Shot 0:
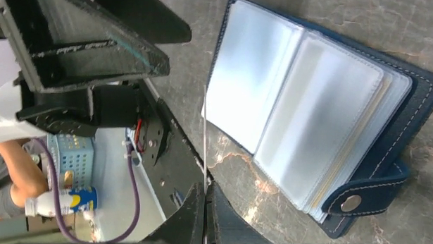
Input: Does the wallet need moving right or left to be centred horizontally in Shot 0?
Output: Left.
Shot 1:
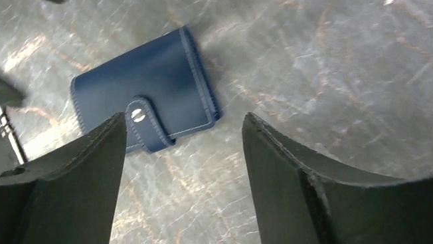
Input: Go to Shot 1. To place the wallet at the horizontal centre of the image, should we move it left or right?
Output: Right.
